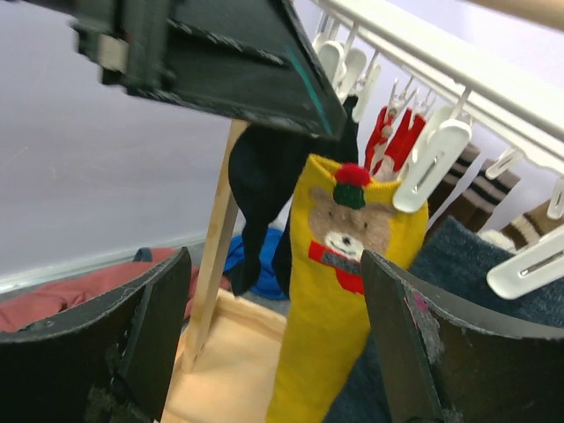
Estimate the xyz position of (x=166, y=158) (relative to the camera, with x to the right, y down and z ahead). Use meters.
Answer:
(-0.230, -0.109, 0.691)

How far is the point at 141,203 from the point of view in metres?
0.716

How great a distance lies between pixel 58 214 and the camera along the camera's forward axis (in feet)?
2.035

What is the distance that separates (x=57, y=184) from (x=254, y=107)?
0.593 metres

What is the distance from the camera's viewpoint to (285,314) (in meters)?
0.684

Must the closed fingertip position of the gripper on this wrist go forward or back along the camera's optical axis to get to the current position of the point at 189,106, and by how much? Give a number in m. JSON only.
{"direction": "back", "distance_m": 0.030}

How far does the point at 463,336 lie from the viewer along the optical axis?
0.068 meters

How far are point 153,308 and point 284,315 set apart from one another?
60.2 cm

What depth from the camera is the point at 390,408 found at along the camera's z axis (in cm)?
11.2

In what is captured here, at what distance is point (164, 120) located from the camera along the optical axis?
2.107 feet

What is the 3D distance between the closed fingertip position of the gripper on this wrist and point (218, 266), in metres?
0.291

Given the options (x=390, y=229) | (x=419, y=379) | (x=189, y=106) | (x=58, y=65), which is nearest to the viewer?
(x=419, y=379)

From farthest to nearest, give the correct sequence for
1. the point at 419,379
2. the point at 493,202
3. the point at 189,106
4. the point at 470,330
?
the point at 493,202, the point at 189,106, the point at 419,379, the point at 470,330

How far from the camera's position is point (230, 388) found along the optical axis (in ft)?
1.720

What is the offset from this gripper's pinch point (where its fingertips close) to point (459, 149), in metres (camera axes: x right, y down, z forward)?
(0.082, -0.049, 0.004)

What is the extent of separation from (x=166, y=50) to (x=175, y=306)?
0.290ft

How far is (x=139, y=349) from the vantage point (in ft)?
0.310

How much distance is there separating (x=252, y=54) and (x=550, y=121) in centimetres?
11.5

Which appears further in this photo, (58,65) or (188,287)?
(58,65)

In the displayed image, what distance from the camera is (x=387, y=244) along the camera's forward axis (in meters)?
0.197

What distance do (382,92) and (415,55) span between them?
22.44 inches

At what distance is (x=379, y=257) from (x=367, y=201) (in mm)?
64

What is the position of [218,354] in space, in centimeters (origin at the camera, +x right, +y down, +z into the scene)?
(-10.1, 23.4, 56.4)

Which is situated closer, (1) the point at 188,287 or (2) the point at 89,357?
(2) the point at 89,357

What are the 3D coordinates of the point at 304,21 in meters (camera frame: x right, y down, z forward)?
(0.050, -0.400, 0.717)

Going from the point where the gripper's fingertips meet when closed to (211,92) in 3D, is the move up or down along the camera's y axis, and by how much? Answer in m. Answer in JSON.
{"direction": "up", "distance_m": 0.064}

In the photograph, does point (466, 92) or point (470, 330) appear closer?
point (470, 330)
